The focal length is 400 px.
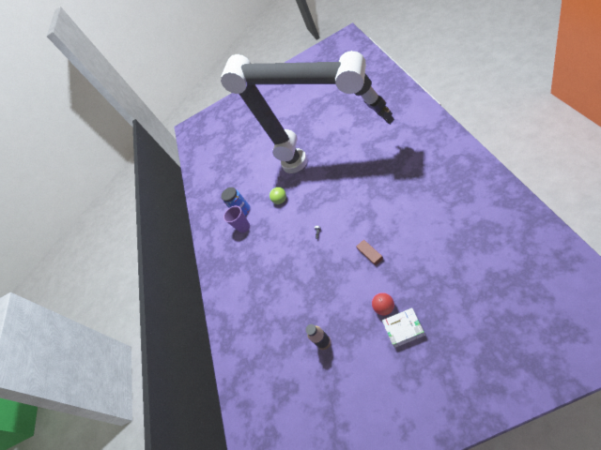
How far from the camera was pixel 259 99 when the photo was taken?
54.83 inches

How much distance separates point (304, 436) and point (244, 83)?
1.08 meters

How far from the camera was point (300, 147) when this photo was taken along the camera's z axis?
1.72 metres

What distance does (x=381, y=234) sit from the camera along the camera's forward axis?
1313mm

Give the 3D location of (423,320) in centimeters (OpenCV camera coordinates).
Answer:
(34.4, 26.6, 110.6)

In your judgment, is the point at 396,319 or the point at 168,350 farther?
the point at 168,350

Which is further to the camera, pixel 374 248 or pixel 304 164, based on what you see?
pixel 304 164

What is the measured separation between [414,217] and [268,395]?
0.72m

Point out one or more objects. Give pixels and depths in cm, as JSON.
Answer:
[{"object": "jar", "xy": [235, 200], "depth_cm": 153.3}, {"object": "box", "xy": [403, 327], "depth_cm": 108.8}, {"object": "bottle", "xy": [318, 337], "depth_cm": 110.6}, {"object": "block", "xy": [369, 252], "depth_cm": 126.8}]

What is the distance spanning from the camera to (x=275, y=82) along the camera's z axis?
128.7cm

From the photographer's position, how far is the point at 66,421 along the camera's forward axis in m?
2.32

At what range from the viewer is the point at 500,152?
220.8cm

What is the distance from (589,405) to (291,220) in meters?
1.29

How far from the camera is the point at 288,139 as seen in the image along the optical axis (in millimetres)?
1552

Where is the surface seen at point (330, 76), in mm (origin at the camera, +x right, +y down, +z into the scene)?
(91, -456, 1215)

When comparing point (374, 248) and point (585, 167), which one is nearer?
point (374, 248)

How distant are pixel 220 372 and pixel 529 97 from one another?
7.510 feet

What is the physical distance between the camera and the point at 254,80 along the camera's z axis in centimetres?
129.5
